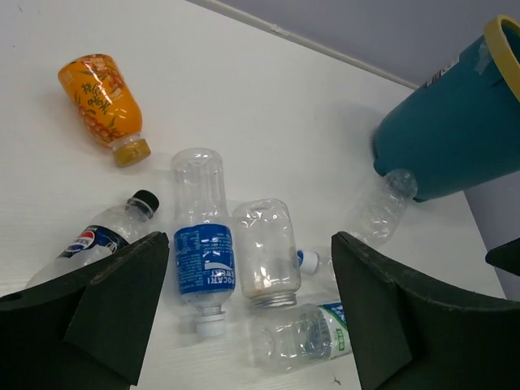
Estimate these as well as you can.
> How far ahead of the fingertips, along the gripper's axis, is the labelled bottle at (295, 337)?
1.7cm
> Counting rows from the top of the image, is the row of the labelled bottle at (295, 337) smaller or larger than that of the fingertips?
larger
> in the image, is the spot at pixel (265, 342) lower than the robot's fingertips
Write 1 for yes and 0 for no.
1
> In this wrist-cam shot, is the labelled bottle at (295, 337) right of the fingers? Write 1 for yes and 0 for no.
1
